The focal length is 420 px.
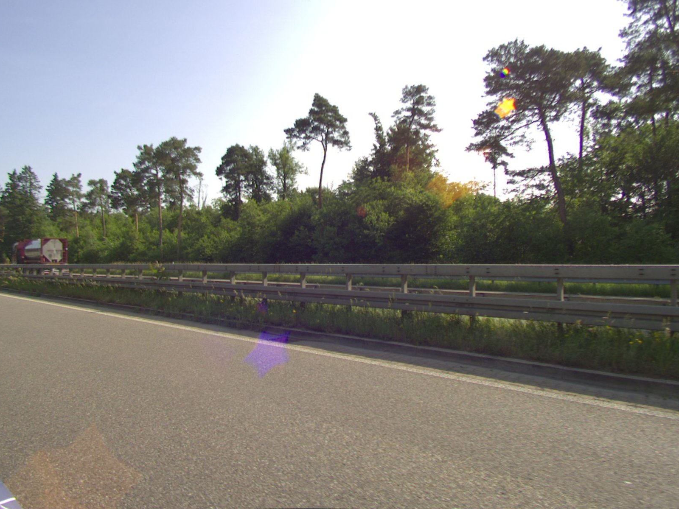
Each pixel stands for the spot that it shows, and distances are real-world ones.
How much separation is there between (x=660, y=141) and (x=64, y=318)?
151 feet

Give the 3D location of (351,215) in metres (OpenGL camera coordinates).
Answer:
(1.04, 3.49, -38.74)

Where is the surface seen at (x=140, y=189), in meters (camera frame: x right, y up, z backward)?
(-31.02, 9.83, -63.78)

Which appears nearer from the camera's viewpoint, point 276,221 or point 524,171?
point 524,171

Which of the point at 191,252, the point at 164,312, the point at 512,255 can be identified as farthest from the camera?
the point at 191,252

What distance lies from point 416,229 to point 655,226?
52.2 feet

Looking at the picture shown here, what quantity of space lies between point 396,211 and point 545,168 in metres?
12.5

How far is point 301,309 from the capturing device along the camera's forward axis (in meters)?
9.54

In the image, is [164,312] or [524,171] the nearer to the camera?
[164,312]

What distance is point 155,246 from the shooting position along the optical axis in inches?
2693

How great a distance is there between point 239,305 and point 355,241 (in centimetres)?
2794

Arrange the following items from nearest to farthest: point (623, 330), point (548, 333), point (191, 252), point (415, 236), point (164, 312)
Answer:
point (623, 330) < point (548, 333) < point (164, 312) < point (415, 236) < point (191, 252)

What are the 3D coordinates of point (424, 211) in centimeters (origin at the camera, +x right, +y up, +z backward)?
(713, 354, -3666)

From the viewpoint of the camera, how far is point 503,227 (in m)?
32.2

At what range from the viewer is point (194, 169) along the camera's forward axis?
60.5 meters

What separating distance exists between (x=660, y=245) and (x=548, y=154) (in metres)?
9.53

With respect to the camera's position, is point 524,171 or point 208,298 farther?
point 524,171

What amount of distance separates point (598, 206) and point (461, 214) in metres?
10.7

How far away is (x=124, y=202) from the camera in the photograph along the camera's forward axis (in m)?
72.9

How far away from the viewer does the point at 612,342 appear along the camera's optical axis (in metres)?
5.72

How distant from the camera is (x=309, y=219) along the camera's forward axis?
4474 cm

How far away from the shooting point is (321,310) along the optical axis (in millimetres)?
8757

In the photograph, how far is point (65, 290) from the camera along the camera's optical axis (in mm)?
16561
